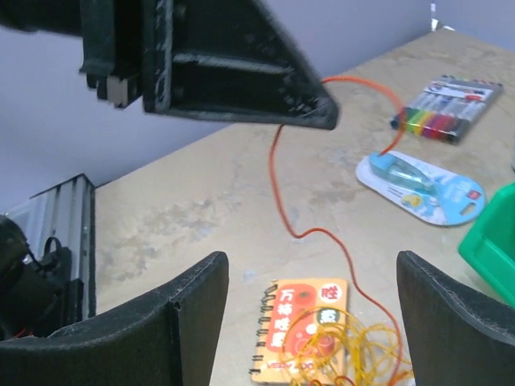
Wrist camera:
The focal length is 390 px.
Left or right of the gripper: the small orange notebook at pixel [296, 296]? Left.
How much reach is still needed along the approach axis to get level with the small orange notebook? 9.6 cm.
